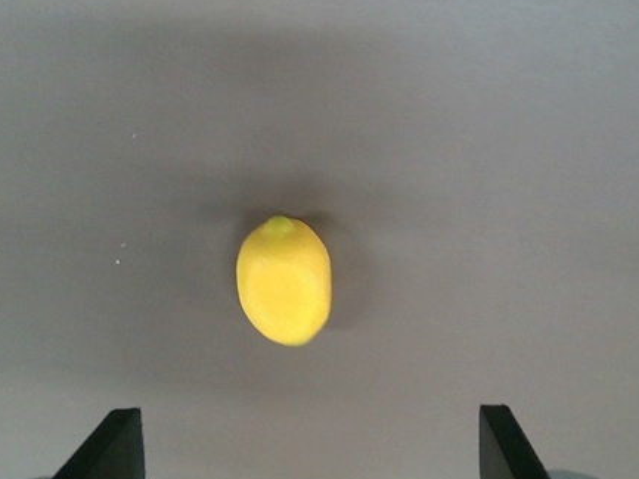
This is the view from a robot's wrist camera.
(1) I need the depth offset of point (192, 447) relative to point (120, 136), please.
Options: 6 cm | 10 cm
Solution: 10 cm
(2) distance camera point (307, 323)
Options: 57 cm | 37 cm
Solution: 37 cm
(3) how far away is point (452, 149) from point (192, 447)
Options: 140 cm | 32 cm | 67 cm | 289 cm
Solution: 32 cm
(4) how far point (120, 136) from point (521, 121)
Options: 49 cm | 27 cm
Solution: 27 cm
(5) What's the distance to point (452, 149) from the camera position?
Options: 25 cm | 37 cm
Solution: 37 cm
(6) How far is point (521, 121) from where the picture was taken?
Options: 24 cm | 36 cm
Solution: 36 cm
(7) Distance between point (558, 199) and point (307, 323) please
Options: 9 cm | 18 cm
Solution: 18 cm
